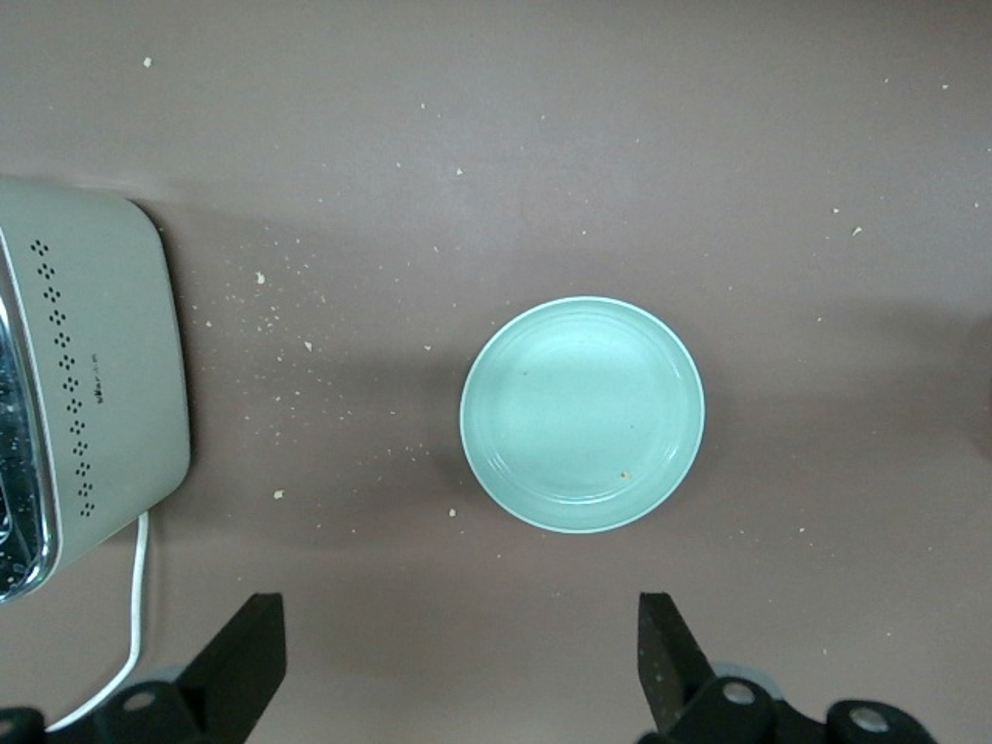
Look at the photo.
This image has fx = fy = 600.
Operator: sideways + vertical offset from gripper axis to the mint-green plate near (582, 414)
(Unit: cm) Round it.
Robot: Right: 8cm, up: 0cm.
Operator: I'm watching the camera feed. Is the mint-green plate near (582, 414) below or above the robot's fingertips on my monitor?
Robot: Above.
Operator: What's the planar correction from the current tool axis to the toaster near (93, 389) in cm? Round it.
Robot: Left: 24cm, up: 4cm.
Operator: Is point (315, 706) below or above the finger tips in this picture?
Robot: Below.
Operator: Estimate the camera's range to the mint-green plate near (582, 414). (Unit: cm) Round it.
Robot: Approx. 50cm.
